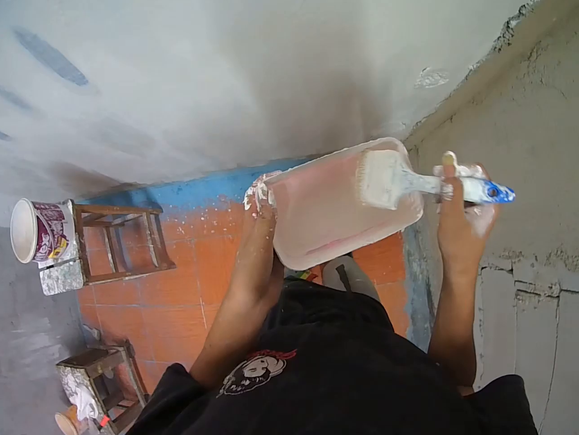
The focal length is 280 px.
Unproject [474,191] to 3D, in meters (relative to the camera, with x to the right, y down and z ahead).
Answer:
(0.178, -0.025, 0.225)

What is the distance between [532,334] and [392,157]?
790mm

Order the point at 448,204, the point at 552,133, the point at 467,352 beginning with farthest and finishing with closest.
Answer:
the point at 552,133
the point at 467,352
the point at 448,204

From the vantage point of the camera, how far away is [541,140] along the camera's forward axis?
1.506 feet

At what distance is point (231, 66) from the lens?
0.558 m

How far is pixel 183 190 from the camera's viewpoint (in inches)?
56.55

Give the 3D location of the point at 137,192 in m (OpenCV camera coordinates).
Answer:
(-0.898, -0.144, 1.450)

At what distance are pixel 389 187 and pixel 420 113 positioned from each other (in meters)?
0.737

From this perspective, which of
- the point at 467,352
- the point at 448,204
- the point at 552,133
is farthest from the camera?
the point at 552,133

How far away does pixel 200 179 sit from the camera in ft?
4.683

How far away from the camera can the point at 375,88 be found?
26.60 inches

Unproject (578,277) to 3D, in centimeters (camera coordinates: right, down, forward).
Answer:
(68.5, 14.9, 37.4)

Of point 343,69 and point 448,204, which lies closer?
point 448,204

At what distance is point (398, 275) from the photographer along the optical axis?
1318mm

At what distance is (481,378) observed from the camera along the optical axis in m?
0.814

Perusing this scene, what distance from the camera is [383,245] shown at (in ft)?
4.236

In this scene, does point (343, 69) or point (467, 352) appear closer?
point (467, 352)

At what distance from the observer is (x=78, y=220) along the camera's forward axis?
759mm

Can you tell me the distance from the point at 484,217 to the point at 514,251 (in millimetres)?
663

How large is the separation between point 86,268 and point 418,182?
101.0cm

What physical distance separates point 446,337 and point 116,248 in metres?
1.621

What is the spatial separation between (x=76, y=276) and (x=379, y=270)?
4.294ft
